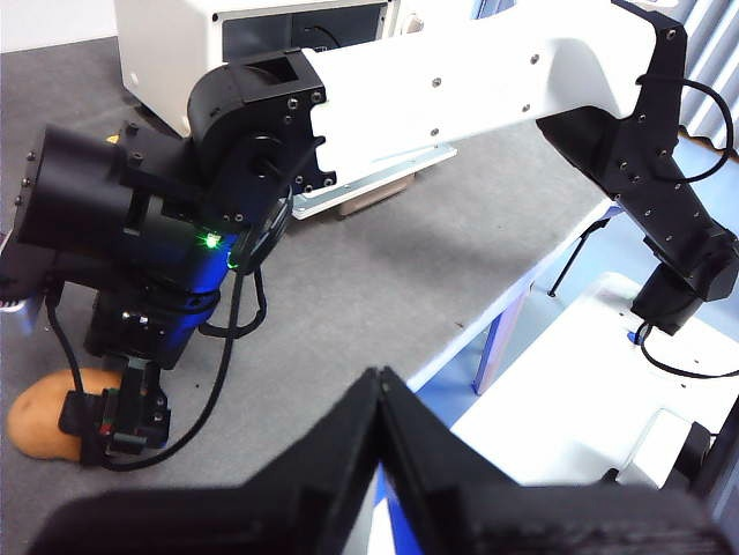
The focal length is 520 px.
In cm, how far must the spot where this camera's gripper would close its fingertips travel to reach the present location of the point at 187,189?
21.0

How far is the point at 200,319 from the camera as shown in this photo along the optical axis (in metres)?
0.363

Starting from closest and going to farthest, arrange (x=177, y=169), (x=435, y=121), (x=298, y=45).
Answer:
1. (x=177, y=169)
2. (x=435, y=121)
3. (x=298, y=45)

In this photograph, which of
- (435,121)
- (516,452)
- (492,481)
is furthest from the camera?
(516,452)

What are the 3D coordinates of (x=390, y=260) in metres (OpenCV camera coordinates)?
(0.015, -0.020, 0.610)

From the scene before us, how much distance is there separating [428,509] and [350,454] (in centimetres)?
2.1

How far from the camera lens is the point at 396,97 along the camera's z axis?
1.003 feet

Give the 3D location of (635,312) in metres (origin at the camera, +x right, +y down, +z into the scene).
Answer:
(0.304, 0.041, 0.623)

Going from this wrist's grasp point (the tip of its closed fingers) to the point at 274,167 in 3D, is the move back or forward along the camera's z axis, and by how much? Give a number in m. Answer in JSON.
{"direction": "forward", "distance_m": 0.169}

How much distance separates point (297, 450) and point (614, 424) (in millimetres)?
486

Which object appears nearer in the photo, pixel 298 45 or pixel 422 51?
pixel 422 51

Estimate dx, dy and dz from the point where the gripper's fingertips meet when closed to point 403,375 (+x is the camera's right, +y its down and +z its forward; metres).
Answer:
(0.023, 0.062, 0.370)

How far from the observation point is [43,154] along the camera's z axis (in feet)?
0.840

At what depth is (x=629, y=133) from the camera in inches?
15.71

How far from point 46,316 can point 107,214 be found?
247mm

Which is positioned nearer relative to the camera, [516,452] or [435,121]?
[435,121]

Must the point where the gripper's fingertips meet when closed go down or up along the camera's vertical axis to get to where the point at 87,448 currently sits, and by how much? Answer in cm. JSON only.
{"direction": "down", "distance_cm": 8.6}

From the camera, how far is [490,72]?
31.9 cm

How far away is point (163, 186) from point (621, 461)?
43.6 centimetres

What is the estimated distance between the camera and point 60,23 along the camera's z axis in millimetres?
805

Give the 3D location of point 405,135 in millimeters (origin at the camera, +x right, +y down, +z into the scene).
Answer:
(17, -87, 321)

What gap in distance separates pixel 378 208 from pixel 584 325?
28.5 centimetres

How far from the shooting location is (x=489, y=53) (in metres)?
0.313

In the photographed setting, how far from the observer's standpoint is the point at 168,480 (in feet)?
1.262

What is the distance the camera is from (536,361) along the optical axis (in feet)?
1.775

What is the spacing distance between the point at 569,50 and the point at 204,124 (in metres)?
0.226
